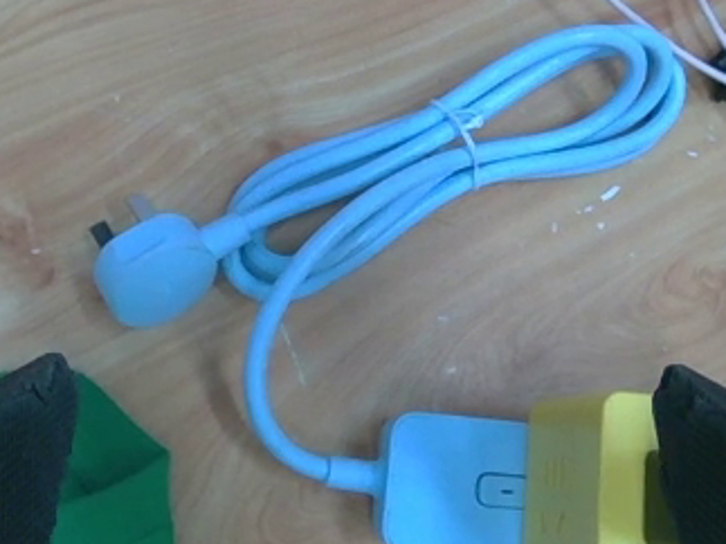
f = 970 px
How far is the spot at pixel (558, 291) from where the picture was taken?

34.9 centimetres.

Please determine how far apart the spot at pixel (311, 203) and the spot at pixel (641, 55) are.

12.5 centimetres.

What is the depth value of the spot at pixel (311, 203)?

31.7 centimetres.

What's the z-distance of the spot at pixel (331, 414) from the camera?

32.8 centimetres.

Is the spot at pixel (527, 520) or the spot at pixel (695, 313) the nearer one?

The spot at pixel (527, 520).

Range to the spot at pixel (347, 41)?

35.1 centimetres.

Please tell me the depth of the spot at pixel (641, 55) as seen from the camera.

33.1 centimetres.

